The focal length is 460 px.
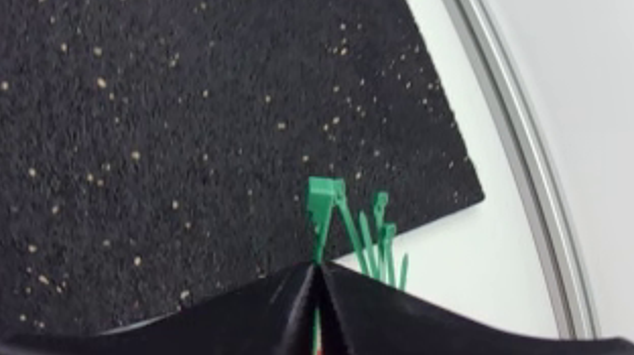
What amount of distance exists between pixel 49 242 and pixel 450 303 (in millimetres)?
341

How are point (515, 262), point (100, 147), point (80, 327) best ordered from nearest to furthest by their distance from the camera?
point (80, 327)
point (100, 147)
point (515, 262)

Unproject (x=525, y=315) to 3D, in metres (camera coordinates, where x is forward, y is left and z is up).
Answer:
(0.462, -0.230, -0.157)

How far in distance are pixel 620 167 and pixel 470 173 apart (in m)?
0.18

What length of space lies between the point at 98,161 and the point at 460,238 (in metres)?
0.33

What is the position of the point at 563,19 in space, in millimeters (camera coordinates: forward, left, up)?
(450, -281, 177)

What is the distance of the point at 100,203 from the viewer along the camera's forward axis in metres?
0.28

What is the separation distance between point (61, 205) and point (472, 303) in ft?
1.21

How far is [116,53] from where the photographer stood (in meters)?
0.31

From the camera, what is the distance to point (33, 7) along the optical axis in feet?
0.92

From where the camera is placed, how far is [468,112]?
495mm

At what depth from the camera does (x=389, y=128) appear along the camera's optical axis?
16.24 inches

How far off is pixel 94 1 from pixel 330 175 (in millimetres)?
233

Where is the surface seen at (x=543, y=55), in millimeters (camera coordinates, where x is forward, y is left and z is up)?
(485, -267, 141)

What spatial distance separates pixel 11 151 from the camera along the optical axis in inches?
10.06

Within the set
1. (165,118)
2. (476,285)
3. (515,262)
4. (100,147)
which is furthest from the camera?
(515,262)

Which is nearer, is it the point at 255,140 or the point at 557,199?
the point at 255,140

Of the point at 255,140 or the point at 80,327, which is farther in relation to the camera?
the point at 255,140

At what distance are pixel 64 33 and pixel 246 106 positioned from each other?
0.501ft

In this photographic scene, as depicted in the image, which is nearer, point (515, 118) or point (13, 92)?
point (13, 92)

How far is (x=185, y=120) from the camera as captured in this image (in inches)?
12.70

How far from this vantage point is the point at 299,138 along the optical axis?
1.196ft

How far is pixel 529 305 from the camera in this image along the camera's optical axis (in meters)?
0.47
